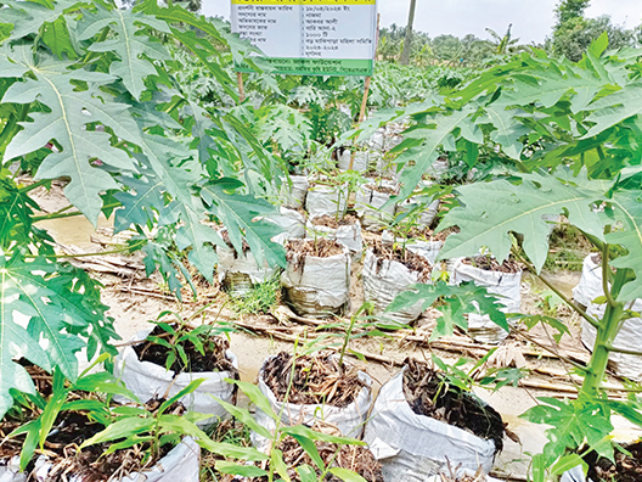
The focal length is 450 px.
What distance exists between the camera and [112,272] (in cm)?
300

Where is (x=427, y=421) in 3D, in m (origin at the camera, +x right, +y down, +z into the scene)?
(0.32, 0.55, 1.38)

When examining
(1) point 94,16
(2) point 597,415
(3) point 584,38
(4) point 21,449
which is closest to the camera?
(1) point 94,16

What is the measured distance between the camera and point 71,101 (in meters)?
0.74

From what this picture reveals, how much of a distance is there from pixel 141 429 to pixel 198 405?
1.67 ft

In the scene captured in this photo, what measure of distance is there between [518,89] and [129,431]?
1.15 meters

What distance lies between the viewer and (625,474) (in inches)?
46.0

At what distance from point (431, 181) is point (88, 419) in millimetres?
3258

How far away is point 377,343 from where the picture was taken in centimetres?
255

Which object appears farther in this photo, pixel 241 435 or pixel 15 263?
pixel 241 435

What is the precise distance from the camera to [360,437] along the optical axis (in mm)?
1589

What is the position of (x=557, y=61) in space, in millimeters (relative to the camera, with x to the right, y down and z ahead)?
(555, -422, 1065)

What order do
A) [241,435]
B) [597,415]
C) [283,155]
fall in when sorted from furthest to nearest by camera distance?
[283,155], [241,435], [597,415]

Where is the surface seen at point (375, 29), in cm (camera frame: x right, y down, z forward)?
(36, -140, 298)

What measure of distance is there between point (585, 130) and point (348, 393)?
1032mm

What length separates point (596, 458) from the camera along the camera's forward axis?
1.20 meters

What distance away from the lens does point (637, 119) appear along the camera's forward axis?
2.97 feet

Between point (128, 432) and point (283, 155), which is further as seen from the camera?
point (283, 155)

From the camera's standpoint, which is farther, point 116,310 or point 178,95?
point 116,310

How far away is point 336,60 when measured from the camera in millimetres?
3148

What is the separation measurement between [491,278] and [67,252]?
2.72 m

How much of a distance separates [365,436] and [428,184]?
276cm

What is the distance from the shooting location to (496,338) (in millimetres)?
2575
